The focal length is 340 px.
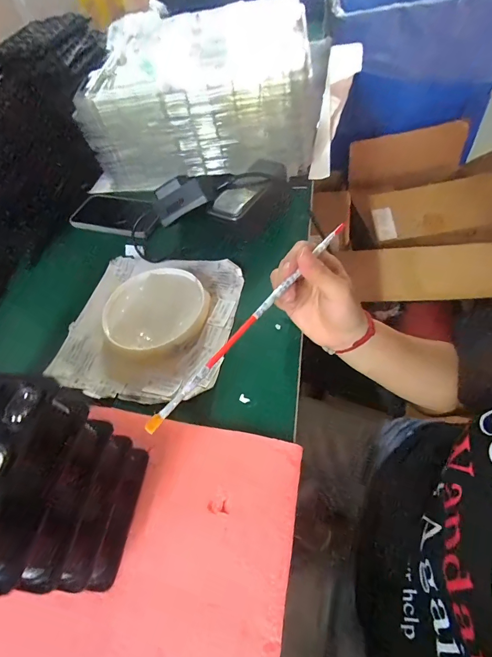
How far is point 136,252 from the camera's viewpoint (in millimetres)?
472

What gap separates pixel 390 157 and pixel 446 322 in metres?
0.771

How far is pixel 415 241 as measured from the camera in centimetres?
107.1

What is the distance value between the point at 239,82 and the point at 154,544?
72.5 centimetres

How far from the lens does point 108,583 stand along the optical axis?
0.810 ft

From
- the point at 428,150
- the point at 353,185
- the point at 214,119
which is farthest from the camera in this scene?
the point at 353,185

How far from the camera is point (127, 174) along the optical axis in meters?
0.559

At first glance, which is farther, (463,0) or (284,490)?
(463,0)

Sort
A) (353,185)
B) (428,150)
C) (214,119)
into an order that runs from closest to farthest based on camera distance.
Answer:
(214,119) → (428,150) → (353,185)

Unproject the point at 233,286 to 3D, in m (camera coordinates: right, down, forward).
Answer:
(-0.015, -0.051, 0.418)

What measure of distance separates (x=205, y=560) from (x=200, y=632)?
0.039 m

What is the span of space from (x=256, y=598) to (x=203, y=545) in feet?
0.162

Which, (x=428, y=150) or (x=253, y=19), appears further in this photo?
(x=428, y=150)

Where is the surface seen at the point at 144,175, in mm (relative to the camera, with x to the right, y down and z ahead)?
(-167, -252, 560)

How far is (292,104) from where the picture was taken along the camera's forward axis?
0.464 meters

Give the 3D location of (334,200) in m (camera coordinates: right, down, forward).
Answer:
(0.284, -0.409, 1.094)

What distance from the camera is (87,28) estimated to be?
22.35 inches

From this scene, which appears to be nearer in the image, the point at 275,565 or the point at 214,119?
the point at 275,565

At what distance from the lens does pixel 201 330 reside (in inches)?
15.26

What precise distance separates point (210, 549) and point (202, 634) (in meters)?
0.047

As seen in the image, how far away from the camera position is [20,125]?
486mm

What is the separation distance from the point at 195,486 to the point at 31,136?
0.536m

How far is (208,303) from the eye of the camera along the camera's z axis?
1.323 ft
